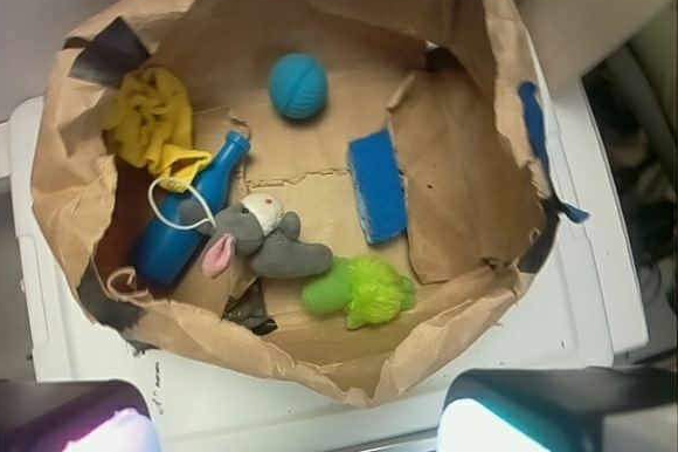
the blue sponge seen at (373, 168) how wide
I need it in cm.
That'd be about 2.9 cm.
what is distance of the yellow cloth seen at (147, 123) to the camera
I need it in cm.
That's 23.2 cm.
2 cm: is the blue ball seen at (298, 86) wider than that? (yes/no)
yes
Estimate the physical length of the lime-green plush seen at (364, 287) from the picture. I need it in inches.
Maybe 2.8 in.
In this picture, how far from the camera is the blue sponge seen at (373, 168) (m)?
0.245 m or so.
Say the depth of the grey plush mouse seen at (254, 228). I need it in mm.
199 mm, roughly.
